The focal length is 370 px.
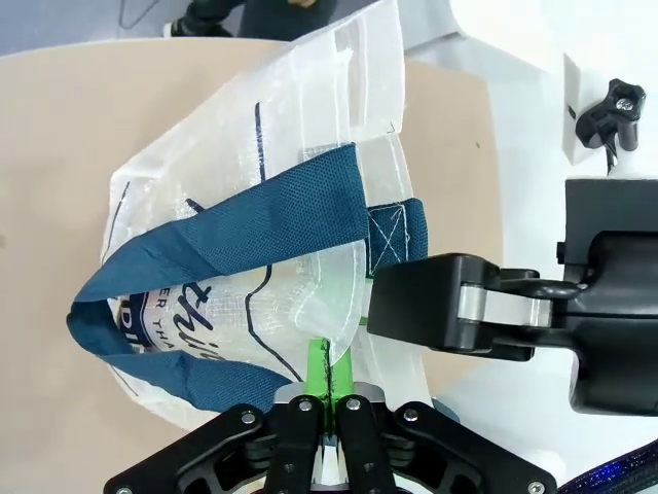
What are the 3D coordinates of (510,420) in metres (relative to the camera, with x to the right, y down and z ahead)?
(0.517, 0.459, 0.958)

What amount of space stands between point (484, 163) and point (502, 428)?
0.787m

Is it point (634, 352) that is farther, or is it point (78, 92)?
point (78, 92)

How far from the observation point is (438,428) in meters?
0.095

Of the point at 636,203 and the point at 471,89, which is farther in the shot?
the point at 471,89

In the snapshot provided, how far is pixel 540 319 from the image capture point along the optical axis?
9.6cm

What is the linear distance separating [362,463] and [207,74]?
41.8 centimetres

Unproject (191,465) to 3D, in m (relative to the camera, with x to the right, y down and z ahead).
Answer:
(-0.037, 0.051, 0.080)

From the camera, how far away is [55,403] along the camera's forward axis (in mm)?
295

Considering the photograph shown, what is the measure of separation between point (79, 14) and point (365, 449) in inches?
55.03

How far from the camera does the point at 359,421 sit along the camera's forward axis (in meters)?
0.097

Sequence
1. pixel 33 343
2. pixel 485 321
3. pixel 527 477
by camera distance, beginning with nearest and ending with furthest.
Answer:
1. pixel 527 477
2. pixel 485 321
3. pixel 33 343

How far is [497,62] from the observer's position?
33.31 inches

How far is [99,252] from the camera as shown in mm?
322

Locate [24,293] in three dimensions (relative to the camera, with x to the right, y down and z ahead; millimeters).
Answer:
(-309, 28, 275)

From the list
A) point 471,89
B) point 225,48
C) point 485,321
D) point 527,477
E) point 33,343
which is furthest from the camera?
point 471,89

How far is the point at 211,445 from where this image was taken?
0.088 metres

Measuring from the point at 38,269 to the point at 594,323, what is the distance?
1.368 ft

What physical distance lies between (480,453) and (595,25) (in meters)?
0.998

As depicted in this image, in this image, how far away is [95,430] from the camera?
322 mm

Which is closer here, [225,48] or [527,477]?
[527,477]

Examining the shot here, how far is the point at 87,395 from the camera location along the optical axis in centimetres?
31.9

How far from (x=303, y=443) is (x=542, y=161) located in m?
0.896
